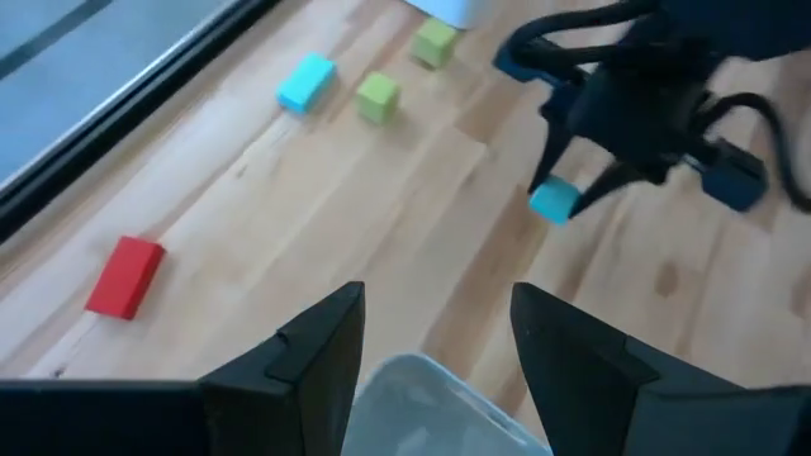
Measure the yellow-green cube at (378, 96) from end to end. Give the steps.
Physical size: about 3.9 cm
Endpoints: (365, 116), (390, 79)
Size in pixels = sqrt((390 - 365)^2 + (116 - 79)^2) = 45 px
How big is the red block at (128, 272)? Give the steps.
Physical size: about 5.7 cm
Endpoints: (107, 315), (144, 241)
Size in pixels = sqrt((144 - 107)^2 + (315 - 241)^2) = 83 px
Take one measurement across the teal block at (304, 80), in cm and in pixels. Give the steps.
Physical size: about 3.2 cm
Endpoints: (294, 72), (321, 94)
Size in pixels = sqrt((321 - 294)^2 + (94 - 72)^2) = 35 px
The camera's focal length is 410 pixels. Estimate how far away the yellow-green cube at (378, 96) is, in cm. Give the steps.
Distance = focal length * physical size / size in pixels = 410 * 3.9 / 45 = 35.5 cm
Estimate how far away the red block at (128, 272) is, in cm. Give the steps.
Distance = focal length * physical size / size in pixels = 410 * 5.7 / 83 = 28.2 cm
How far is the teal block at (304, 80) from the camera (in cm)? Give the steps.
Distance = focal length * physical size / size in pixels = 410 * 3.2 / 35 = 37.5 cm
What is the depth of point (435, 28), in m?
0.400
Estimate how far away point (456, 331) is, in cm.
31.4
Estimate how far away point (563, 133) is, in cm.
28.4
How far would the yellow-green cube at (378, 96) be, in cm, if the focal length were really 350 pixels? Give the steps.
Distance = focal length * physical size / size in pixels = 350 * 3.9 / 45 = 30.3 cm
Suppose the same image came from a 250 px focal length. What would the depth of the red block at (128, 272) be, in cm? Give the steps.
Distance = focal length * physical size / size in pixels = 250 * 5.7 / 83 = 17.2 cm
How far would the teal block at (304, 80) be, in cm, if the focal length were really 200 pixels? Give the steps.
Distance = focal length * physical size / size in pixels = 200 * 3.2 / 35 = 18.3 cm
